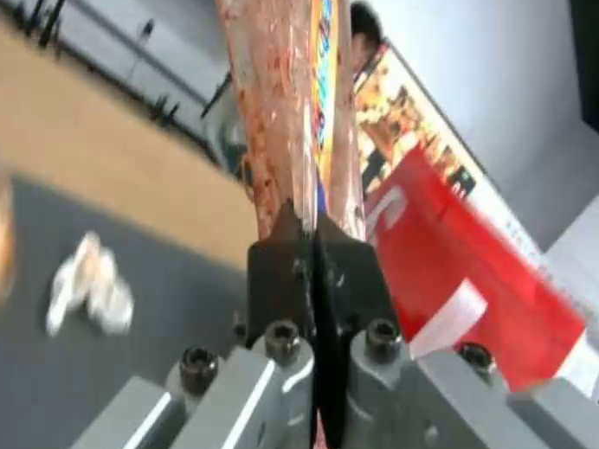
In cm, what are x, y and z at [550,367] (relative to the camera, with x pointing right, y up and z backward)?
(19.0, -8.2, -33.1)

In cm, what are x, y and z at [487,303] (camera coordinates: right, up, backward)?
(14.5, -4.6, -33.6)

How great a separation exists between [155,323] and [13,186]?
0.563 feet

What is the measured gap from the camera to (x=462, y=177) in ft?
5.162

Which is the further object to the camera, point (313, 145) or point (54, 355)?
point (54, 355)

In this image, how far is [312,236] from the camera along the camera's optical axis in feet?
0.438

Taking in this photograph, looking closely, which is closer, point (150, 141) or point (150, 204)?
point (150, 204)

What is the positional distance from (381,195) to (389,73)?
1.220 m

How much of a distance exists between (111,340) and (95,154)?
0.258 metres

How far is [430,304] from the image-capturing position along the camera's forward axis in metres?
0.353

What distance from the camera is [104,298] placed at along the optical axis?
0.354 metres

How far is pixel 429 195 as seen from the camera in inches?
14.46

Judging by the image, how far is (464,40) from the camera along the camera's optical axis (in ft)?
13.694

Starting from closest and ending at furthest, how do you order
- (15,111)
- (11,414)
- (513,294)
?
1. (11,414)
2. (513,294)
3. (15,111)

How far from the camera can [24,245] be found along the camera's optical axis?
1.156 feet

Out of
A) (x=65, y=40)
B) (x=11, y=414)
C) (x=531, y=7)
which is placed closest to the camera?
(x=11, y=414)

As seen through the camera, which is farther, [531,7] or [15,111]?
[531,7]

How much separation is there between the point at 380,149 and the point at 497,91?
371.8 centimetres

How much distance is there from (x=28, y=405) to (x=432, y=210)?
0.325 meters

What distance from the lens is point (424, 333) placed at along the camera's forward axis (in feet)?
1.112

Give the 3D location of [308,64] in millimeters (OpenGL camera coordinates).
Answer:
(3, 39, -138)

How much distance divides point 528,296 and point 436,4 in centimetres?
390.6

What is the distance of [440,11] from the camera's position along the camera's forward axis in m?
3.847
